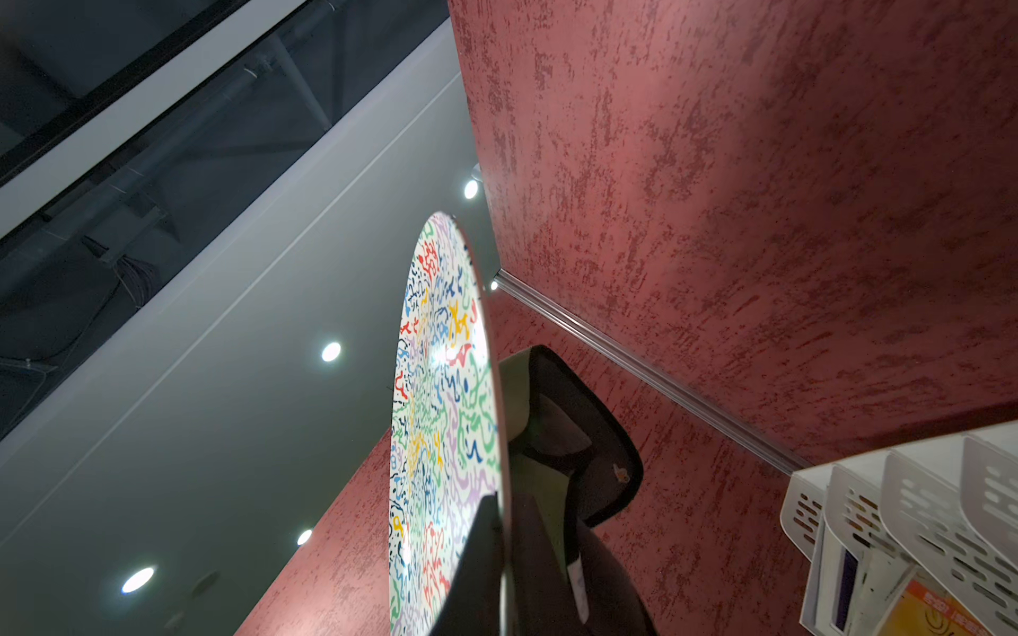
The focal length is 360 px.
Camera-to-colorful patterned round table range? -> 0.159 m.
